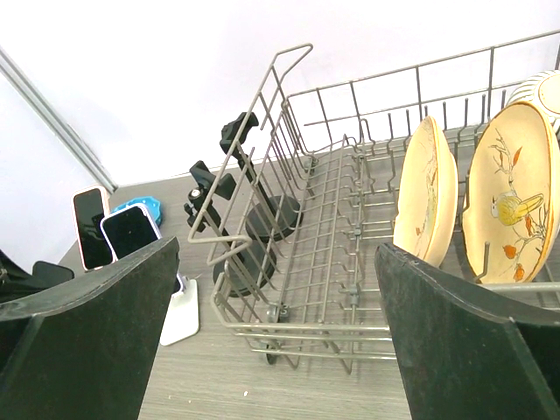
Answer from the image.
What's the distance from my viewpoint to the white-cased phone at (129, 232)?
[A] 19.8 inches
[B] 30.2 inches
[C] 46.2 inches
[A] 19.8 inches
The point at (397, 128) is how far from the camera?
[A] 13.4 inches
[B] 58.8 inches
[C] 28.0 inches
[C] 28.0 inches
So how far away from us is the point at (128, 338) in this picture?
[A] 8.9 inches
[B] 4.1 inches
[B] 4.1 inches
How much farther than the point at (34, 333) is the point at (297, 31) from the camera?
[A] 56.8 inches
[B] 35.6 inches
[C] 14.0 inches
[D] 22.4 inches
[D] 22.4 inches
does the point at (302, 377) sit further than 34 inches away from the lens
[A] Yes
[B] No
[B] No
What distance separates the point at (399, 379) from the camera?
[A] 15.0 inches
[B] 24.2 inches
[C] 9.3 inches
[A] 15.0 inches
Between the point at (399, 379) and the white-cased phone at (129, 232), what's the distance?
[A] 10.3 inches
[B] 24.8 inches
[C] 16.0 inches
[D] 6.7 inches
[C] 16.0 inches
